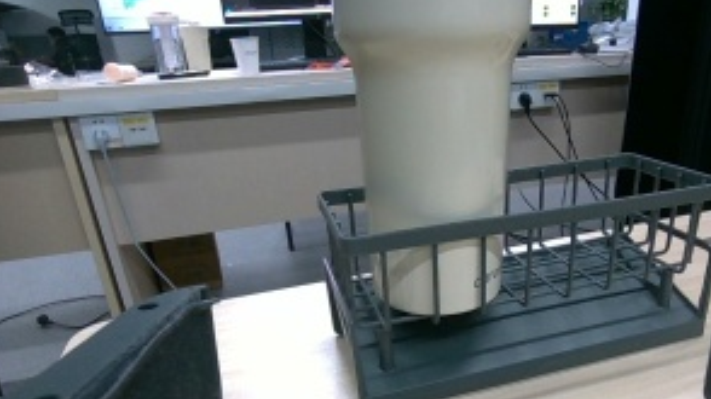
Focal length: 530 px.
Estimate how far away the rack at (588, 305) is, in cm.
35.5
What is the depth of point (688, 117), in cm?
142.4
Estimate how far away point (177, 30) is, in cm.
157.3
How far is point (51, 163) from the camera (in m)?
1.315
